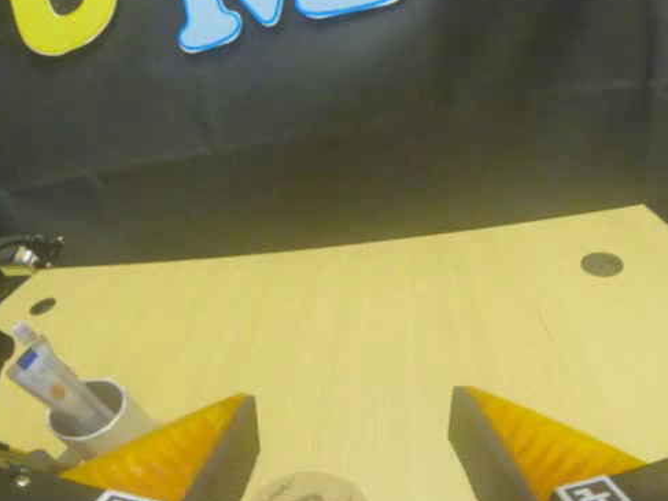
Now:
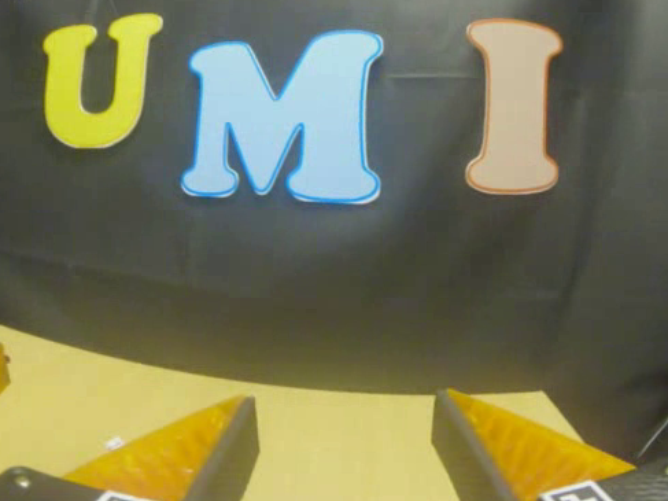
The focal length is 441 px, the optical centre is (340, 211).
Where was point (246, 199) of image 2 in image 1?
[255, 37]
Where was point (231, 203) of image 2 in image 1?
[240, 47]
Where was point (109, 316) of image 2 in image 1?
[148, 217]
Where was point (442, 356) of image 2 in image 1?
[526, 170]
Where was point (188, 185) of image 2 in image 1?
[188, 43]
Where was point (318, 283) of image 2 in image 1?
[367, 112]
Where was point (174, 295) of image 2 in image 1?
[210, 171]
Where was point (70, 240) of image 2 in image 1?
[84, 150]
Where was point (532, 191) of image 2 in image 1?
out of view
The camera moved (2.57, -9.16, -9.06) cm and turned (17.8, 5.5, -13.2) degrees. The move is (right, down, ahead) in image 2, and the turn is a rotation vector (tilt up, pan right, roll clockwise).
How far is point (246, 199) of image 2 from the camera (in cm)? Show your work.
Match in image 1: (255, 37)
Lens distortion: too large to triangulate
Depth: about 70.9 cm
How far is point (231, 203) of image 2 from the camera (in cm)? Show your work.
Match in image 1: (240, 47)
Lens distortion: too large to triangulate
Depth: about 71.6 cm
